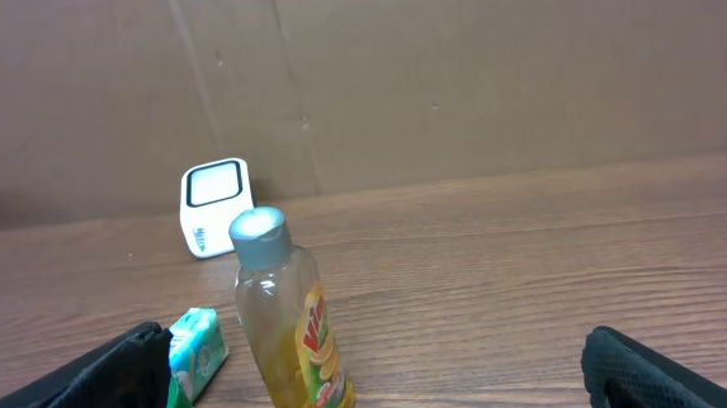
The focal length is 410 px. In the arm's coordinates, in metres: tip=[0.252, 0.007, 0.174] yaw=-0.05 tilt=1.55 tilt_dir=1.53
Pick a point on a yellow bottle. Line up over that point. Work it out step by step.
Yellow bottle: at (279, 289)
Going straight down, the gripper lands: below the image
Gap right in the image ≈ -0.071 m
Gap up in the image ≈ 0.111 m
Image right, in the arm's axes = (cos(yaw), sin(yaw)) = (cos(-0.05), sin(-0.05)) = (0.999, -0.050)
Image up, in the arm's axes = (-sin(yaw), cos(yaw)) = (0.050, 0.999)
Move = gap right × image right + gap up × image up = -0.071 × (0.999, -0.050) + 0.111 × (0.050, 0.999) = (-0.065, 0.114) m
New position = tip + move = (0.252, 0.007) + (-0.065, 0.114) = (0.187, 0.121) m
Length of the move = √((-0.065)² + 0.114²) = 0.131 m
Lined up before the move (within 0.02 m)? 0.131 ≥ 0.02, so no
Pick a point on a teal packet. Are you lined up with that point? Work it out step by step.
Teal packet: at (197, 354)
Going straight down, the gripper lands: below the image
Gap right in the image ≈ -0.175 m
Gap up in the image ≈ 0.161 m
Image right, in the arm's axes = (cos(yaw), sin(yaw)) = (cos(-0.05), sin(-0.05)) = (0.999, -0.050)
Image up, in the arm's axes = (-sin(yaw), cos(yaw)) = (0.050, 0.999)
Move = gap right × image right + gap up × image up = -0.175 × (0.999, -0.050) + 0.161 × (0.050, 0.999) = (-0.167, 0.170) m
New position = tip + move = (0.252, 0.007) + (-0.167, 0.170) = (0.085, 0.177) m
Length of the move = √((-0.167)² + 0.170²) = 0.238 m
Lined up (within 0.02 m)? 0.238 ≥ 0.02, so no
